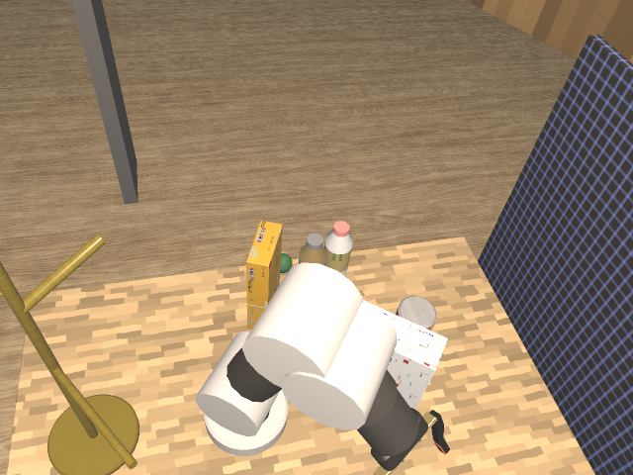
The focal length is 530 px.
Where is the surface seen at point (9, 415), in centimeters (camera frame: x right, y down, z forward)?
(-102.4, 59.2, 177.1)

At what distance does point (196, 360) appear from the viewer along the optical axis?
3.043ft

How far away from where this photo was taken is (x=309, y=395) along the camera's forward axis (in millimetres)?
586

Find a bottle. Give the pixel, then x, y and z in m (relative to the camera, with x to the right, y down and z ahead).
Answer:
[338, 247], at (0.042, 0.020, 1.010)

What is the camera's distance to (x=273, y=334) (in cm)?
54.4

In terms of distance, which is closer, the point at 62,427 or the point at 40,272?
the point at 62,427

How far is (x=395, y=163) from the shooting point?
2.806 metres

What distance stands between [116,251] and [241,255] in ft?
1.742

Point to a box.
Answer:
(263,269)

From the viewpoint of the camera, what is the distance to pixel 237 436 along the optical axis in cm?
81.1

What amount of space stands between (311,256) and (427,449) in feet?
1.237

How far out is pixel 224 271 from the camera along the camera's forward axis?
3.480ft

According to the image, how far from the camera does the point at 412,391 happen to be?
0.771 metres

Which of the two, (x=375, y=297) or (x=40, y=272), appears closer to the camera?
(x=375, y=297)

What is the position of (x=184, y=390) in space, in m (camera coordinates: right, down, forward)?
(-0.221, 0.256, 0.890)

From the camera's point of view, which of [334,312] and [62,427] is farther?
[62,427]

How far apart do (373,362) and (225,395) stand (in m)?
0.240

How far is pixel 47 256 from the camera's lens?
2.215 metres

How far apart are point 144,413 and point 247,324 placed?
0.226 m
